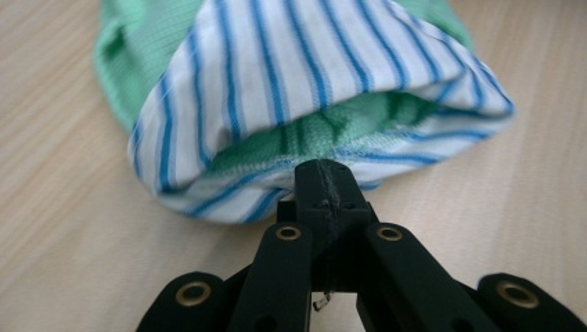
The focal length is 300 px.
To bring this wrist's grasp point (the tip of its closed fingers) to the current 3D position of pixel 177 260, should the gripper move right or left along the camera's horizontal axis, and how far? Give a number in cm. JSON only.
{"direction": "left", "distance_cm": 5.5}

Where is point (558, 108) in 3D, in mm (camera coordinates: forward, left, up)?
(153, -136, 30)

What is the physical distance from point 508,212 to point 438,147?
0.184ft

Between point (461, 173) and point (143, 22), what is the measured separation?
16.4cm

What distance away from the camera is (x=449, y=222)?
129mm

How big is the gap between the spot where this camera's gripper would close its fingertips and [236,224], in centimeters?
3.7

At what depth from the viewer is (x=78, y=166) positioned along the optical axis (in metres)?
0.126

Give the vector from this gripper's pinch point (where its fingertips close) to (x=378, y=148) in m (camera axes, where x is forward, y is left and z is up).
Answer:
(-0.009, -0.020, 0.014)

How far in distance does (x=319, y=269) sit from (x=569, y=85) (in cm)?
17.6

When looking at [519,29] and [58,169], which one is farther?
[519,29]

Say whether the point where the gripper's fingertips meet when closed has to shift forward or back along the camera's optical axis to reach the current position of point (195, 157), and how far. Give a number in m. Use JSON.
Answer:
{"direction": "back", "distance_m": 0.028}

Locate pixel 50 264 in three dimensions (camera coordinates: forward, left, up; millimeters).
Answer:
(113, 92, -38)

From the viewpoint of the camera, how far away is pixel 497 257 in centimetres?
12.6

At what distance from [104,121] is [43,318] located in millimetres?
80

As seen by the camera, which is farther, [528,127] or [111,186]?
[528,127]

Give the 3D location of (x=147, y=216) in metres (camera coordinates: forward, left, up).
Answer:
(0.122, 0.059, -0.020)

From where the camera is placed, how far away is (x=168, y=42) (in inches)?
5.23

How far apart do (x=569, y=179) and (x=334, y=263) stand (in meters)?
0.137

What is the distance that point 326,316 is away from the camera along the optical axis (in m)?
0.109

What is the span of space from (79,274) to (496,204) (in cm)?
17.5

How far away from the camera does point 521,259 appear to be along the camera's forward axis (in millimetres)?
126

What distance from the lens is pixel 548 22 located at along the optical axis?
0.565 ft

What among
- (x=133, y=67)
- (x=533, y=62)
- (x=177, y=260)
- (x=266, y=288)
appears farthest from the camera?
(x=533, y=62)

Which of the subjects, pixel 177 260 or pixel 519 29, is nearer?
pixel 177 260

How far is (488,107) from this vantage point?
0.098 metres

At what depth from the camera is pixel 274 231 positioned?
0.235ft

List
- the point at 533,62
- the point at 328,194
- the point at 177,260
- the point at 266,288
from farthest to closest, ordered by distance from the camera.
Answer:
the point at 533,62 > the point at 177,260 > the point at 328,194 > the point at 266,288
